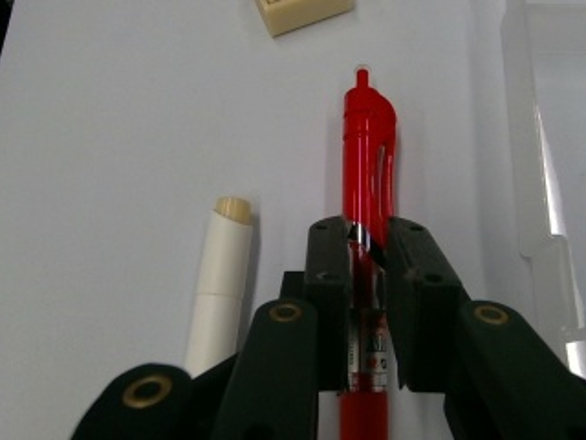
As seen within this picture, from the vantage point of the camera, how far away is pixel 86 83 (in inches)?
5.97

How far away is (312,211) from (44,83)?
4.46 inches

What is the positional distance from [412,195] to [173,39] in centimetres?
10.7

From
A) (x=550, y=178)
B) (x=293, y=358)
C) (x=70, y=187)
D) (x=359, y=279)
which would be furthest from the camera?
(x=70, y=187)

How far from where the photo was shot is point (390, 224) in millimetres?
89

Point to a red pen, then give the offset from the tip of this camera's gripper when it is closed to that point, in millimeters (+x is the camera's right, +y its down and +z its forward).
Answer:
(368, 138), offset (1, -29, -13)

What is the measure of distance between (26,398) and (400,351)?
0.349 feet

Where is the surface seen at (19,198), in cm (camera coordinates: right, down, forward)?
(-9.1, -0.7, 13.9)

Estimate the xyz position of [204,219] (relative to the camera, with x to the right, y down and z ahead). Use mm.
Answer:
(-27, 0, 127)

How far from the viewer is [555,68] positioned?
0.419 ft

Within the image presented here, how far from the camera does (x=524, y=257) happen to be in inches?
4.30

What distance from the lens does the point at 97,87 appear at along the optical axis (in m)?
0.15

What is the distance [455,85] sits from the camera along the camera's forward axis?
131 millimetres

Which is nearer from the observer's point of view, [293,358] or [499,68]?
[293,358]

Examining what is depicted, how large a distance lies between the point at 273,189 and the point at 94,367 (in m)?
0.07

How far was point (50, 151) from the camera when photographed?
14.4 centimetres

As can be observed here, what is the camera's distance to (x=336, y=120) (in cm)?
13.3

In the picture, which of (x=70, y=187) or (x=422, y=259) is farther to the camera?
(x=70, y=187)
